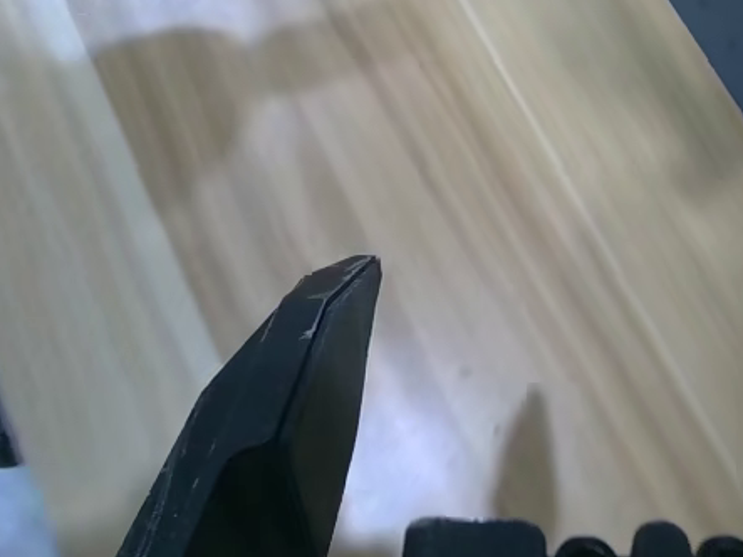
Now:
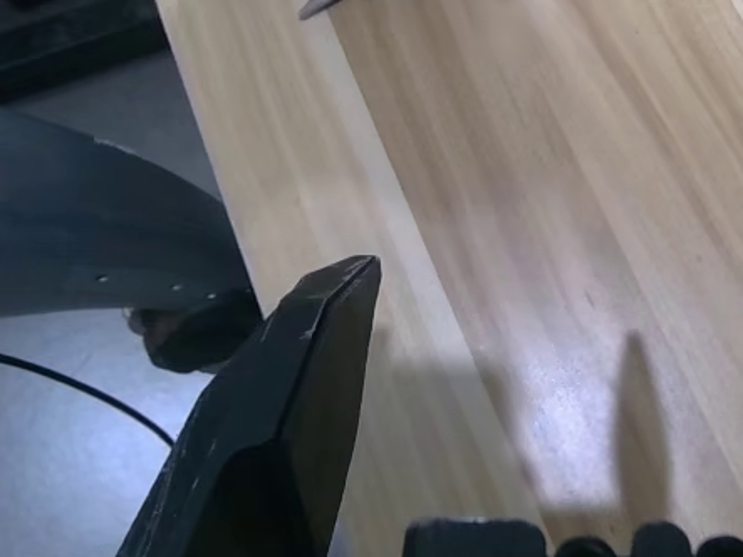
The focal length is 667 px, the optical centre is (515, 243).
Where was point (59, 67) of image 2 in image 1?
out of view
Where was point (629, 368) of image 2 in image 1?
hidden
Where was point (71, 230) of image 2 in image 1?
out of view
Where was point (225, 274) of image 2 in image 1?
out of view
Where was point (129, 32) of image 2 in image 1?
out of view
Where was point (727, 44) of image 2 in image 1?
[452, 33]
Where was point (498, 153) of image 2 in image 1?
[232, 112]
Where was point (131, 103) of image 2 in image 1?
out of view
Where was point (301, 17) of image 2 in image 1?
out of view
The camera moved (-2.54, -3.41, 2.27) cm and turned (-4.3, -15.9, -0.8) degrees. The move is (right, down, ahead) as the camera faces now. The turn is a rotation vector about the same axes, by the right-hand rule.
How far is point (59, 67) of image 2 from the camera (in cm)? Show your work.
Same point in image 1: out of view, so can't triangulate
Depth by eye ≈ 82.7 cm
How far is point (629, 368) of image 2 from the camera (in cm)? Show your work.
Same point in image 1: hidden, so can't triangulate
Depth by eye ≈ 19.8 cm
